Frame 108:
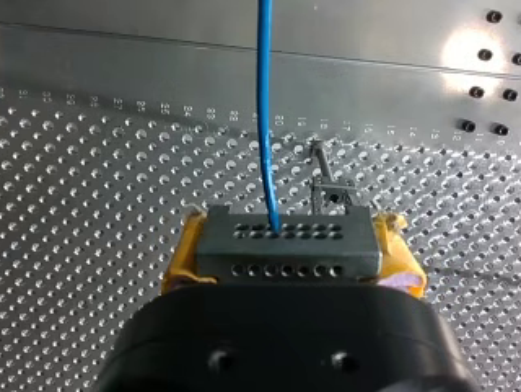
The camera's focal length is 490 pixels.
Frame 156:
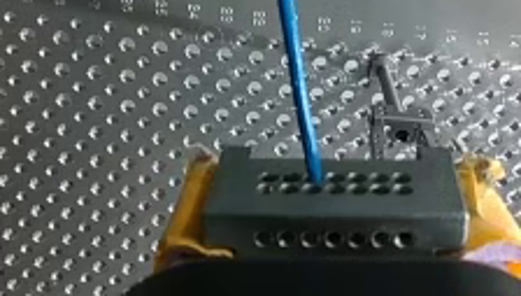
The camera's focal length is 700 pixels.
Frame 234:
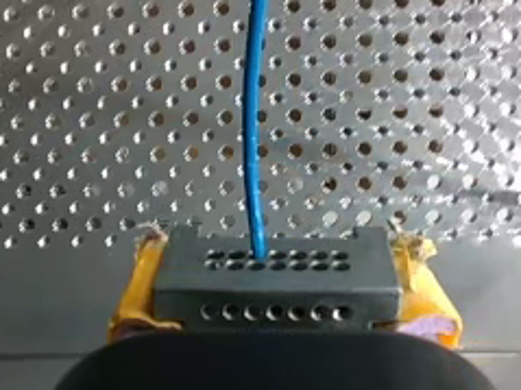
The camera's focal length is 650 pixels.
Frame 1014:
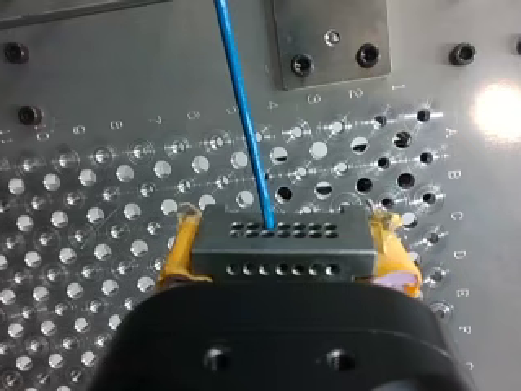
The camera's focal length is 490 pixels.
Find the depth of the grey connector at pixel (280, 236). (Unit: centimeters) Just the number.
12
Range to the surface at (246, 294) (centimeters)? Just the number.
9
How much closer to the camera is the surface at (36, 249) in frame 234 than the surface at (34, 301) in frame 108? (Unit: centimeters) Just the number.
11
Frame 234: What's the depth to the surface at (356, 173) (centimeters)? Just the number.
39
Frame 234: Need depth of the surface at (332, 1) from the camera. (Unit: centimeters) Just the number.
39
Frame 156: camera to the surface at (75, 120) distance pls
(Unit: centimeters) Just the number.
49
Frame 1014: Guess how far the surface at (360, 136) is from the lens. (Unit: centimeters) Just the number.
25
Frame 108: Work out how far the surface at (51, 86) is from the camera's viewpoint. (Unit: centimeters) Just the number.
45
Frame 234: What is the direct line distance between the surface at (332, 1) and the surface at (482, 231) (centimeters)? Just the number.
16
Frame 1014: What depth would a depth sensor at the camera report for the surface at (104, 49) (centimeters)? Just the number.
25
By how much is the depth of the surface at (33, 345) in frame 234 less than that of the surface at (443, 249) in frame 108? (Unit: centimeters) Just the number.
8
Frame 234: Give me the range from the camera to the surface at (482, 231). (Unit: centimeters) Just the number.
39
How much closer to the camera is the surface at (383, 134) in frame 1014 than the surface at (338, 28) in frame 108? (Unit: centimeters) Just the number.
17
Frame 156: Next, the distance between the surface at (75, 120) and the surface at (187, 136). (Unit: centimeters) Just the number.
7
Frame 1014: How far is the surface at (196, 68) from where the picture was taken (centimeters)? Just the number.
25
